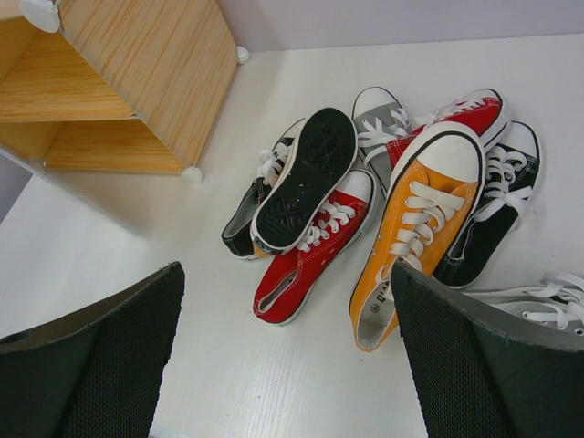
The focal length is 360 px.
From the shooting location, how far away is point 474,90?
0.560m

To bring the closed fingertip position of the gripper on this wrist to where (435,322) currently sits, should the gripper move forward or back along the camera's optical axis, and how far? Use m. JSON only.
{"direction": "back", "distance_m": 0.047}

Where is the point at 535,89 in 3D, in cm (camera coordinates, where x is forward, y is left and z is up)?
(53.0, -36.9, 19.6)

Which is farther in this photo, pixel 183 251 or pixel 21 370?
pixel 183 251

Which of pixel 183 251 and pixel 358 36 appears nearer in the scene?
pixel 183 251

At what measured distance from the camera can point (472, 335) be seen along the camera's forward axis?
0.082 metres

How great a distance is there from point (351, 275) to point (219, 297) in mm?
194

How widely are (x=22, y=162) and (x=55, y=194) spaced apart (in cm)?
9.4

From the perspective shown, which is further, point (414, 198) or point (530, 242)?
point (530, 242)

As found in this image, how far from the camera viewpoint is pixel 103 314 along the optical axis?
9.1cm

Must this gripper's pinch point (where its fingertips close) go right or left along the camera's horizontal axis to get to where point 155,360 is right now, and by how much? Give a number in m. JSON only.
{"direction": "left", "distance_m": 0.042}

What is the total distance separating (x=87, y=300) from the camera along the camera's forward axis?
58.7 centimetres

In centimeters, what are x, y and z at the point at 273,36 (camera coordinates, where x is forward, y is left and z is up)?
(71.7, 3.4, 37.1)

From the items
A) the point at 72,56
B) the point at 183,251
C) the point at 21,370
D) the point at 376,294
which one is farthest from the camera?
the point at 72,56

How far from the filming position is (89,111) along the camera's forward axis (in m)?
0.557

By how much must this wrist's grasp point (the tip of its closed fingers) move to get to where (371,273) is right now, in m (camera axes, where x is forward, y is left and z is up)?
(0.224, -0.087, -0.035)

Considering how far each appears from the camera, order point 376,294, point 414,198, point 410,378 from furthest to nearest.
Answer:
point 410,378
point 376,294
point 414,198

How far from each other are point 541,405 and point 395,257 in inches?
11.25

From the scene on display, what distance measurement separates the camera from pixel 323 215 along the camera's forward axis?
19.14 inches

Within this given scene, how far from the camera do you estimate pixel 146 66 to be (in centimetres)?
50.0

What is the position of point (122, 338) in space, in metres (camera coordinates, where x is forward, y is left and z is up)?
(0.095, 0.045, -0.032)

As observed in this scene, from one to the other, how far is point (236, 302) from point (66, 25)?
39.1 cm

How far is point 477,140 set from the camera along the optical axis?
0.334 meters

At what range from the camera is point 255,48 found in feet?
2.484

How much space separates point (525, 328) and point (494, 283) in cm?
39.9

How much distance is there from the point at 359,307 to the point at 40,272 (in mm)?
594

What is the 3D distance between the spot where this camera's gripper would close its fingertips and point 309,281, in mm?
306
